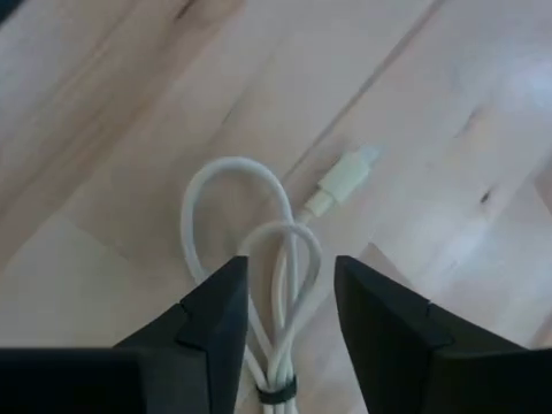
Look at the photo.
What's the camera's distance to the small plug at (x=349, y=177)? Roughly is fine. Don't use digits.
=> thirteen centimetres
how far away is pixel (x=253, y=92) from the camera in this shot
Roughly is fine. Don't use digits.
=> eleven centimetres
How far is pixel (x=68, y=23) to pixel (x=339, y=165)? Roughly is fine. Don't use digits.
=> nine centimetres
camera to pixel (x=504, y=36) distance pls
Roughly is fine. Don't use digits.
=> fifteen centimetres
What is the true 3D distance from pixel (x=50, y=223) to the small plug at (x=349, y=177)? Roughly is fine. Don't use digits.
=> nine centimetres
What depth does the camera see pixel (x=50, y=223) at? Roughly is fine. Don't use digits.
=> nine centimetres
